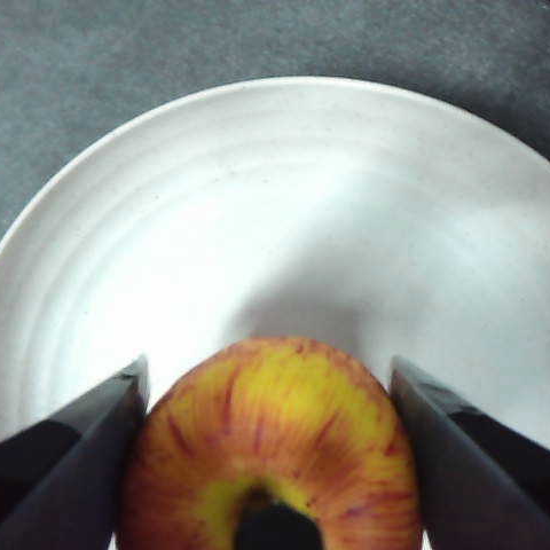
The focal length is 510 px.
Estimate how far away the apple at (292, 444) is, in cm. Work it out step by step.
Actual size ≈ 5.3 cm
Endpoints: (138, 444), (408, 444)
Apparent size = 408 − 138 = 270 px
Distance = focal length × actual size / apparent size = 510 × 5.3 / 270 = 10.0 cm
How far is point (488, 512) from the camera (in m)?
0.086
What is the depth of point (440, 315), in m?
0.153
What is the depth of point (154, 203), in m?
0.155
